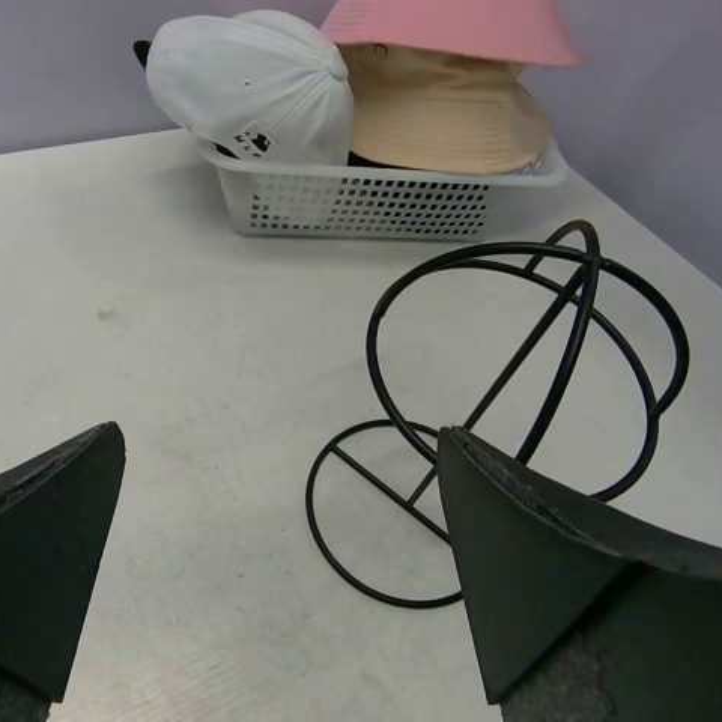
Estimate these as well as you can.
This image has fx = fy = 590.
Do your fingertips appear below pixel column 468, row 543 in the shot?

no

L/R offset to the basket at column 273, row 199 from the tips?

27 millimeters to the left

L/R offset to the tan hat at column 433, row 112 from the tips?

113 millimeters to the right

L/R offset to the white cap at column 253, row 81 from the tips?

38 millimeters to the left

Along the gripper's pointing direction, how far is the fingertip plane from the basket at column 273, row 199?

roughly 373 millimeters

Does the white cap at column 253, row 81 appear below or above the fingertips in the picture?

above

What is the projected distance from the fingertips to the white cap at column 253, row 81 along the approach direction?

roughly 368 millimeters

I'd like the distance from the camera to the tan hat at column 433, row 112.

roughly 510 millimeters

